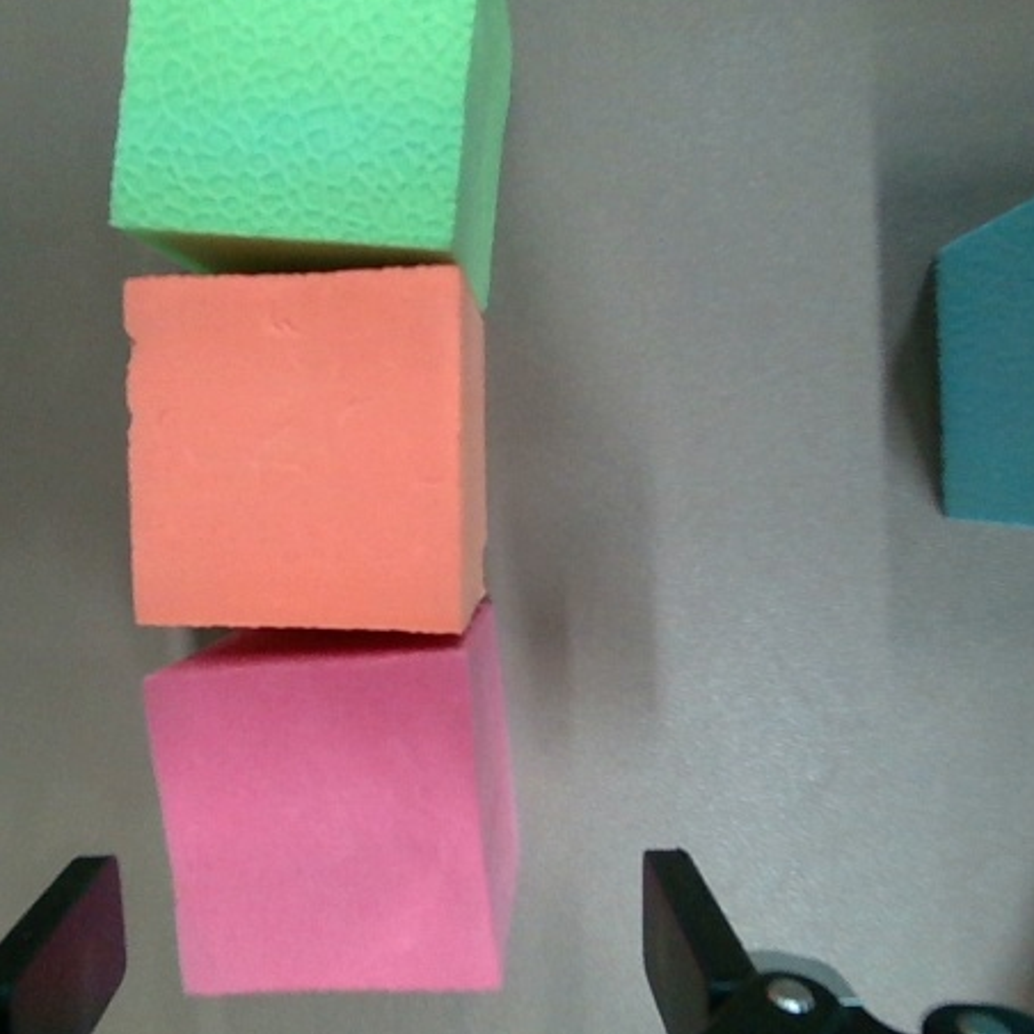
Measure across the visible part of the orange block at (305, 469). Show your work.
True size: about 6.0 cm
Edge pixels: (303, 274), (308, 627)
Size in the image = sqrt((308 - 303)^2 + (627 - 274)^2) = 353 px
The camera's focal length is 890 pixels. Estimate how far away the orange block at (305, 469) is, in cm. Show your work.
Distance from the camera = focal length * true size / size in the image = 890 * 6.0 / 353 = 15.1 cm
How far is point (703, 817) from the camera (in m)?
0.203
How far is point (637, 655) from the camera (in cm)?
20.3
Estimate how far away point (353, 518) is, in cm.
15.0
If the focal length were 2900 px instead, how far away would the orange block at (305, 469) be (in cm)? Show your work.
Distance from the camera = focal length * true size / size in the image = 2900 * 6.0 / 353 = 49.3 cm
